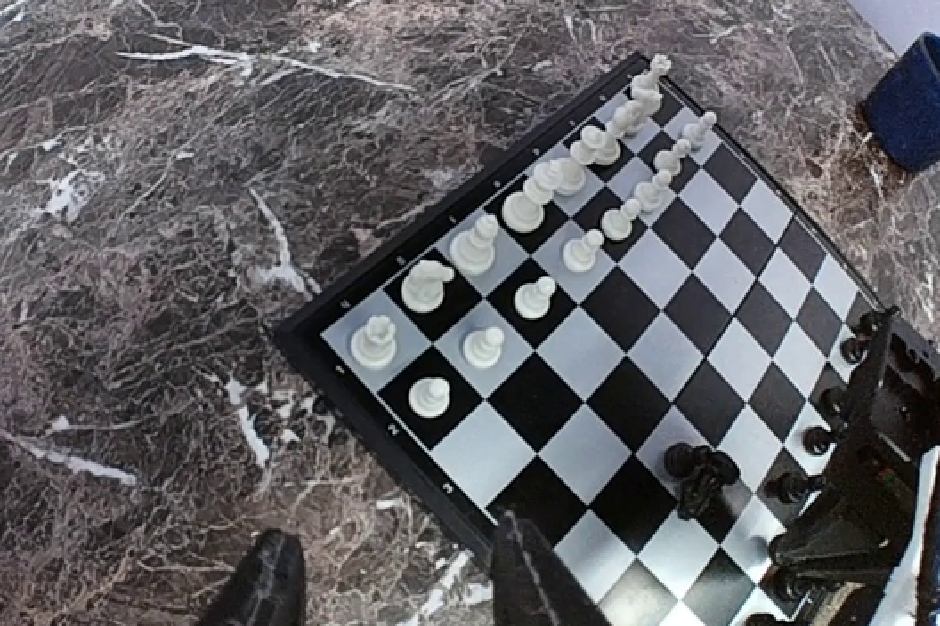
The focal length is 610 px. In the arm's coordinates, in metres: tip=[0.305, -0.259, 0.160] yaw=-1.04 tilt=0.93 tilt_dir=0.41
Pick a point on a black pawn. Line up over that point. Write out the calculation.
Black pawn: pixel (818, 438)
Spot straight below the gripper: (338, 543)
Offset right in the picture ≈ 0.234 m
Offset up in the picture ≈ 0.025 m
Picture right, in the arm's axes = (cos(yaw), sin(yaw)) = (cos(-1.04), sin(-1.04)) = (0.506, -0.862)
Picture up, in the arm's axes = (-sin(yaw), cos(yaw)) = (0.862, 0.506)
Move = offset right × picture right + offset up × picture up = 0.234 × (0.506, -0.862) + 0.025 × (0.862, 0.506) = (0.140, -0.189) m
Goal = tip + move = (0.305, -0.259) + (0.140, -0.189) = (0.445, -0.448) m
Length of the move = √(0.140² + (-0.189)²) = 0.235 m
Lined up already (within 0.02 m)? 0.235 ≥ 0.02, so no
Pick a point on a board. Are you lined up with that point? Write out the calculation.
Board: pixel (704, 328)
Spot straight below the gripper: (338, 543)
Offset right in the picture ≈ 0.174 m
Offset up in the picture ≈ 0.088 m
Picture right, in the arm's axes = (cos(yaw), sin(yaw)) = (cos(-1.04), sin(-1.04)) = (0.506, -0.862)
Picture up, in the arm's axes = (-sin(yaw), cos(yaw)) = (0.862, 0.506)
Move = offset right × picture right + offset up × picture up = 0.174 × (0.506, -0.862) + 0.088 × (0.862, 0.506) = (0.164, -0.105) m
Goal = tip + move = (0.305, -0.259) + (0.164, -0.105) = (0.469, -0.364) m
Length of the move = √(0.164² + (-0.105)²) = 0.195 m
Lined up (within 0.02 m)? 0.195 ≥ 0.02, so no
